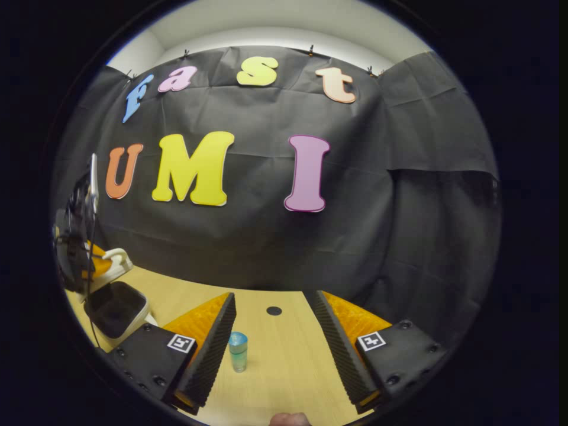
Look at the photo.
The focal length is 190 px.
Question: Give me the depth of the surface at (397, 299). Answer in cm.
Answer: approx. 65.3 cm

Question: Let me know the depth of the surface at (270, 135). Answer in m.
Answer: approx. 0.680 m

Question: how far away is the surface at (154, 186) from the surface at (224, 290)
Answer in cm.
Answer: approx. 57.9 cm

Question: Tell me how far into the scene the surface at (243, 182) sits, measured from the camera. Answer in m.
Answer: approx. 0.662 m

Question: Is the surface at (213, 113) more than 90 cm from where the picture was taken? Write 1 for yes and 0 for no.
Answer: 0

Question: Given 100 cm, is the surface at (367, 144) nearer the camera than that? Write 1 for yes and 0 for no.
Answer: 1

